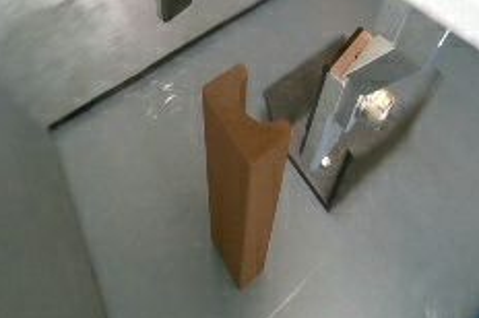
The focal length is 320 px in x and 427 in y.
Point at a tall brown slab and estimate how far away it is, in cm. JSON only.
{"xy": [246, 155], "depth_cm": 16.2}
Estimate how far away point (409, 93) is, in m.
0.376
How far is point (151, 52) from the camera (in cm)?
39.2
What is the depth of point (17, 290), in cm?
22.8
